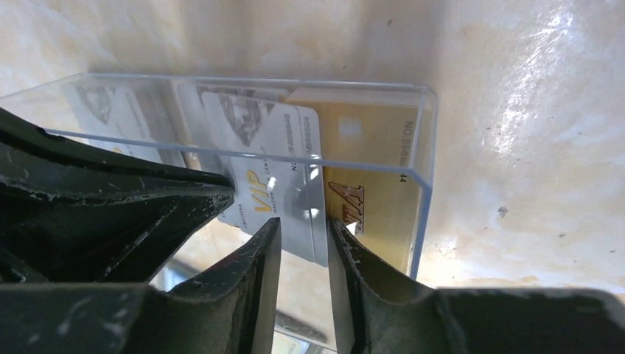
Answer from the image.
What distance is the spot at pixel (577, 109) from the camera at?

Close to 10.8 cm.

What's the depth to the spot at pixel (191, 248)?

The spot at pixel (191, 248) sits about 25.0 cm away.

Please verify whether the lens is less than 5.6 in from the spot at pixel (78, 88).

no

